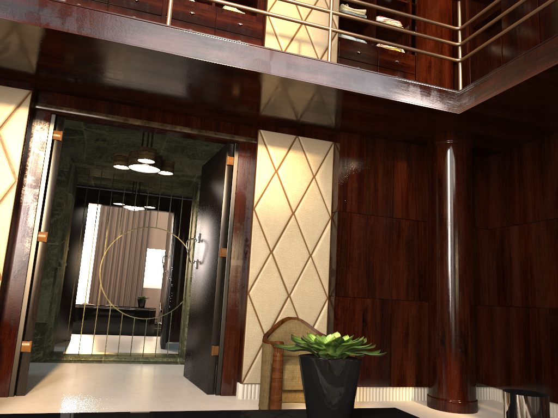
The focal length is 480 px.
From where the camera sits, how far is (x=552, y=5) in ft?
10.9

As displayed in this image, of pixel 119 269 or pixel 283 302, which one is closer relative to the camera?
pixel 283 302

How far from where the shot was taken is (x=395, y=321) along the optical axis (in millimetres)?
3510

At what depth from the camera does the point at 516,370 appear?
3492 mm

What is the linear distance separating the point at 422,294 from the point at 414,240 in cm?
41

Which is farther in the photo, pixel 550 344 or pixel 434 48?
pixel 434 48

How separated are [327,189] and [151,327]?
8.12ft

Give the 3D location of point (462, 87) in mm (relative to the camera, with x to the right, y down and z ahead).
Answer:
(1570, -1040, 4126)

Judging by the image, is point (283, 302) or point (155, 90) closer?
point (155, 90)

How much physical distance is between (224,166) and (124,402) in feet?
5.63

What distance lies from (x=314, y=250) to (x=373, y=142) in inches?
37.5

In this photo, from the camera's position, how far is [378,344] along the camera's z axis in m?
3.44

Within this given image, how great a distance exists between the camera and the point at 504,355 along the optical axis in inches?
142

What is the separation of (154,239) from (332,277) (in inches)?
90.2

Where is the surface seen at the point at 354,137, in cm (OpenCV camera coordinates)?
(57, -54, 365)

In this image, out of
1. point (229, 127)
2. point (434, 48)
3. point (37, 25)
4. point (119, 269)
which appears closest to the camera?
point (37, 25)

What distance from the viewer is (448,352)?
323 cm

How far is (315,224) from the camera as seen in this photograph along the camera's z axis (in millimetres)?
3529

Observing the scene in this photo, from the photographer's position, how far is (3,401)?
9.05 ft

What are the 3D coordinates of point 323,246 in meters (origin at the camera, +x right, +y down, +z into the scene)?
(0.33, 0.27, 3.52)

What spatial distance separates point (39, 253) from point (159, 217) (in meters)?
2.02

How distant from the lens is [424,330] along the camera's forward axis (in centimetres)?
358

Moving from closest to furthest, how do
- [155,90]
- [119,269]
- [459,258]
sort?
1. [155,90]
2. [459,258]
3. [119,269]
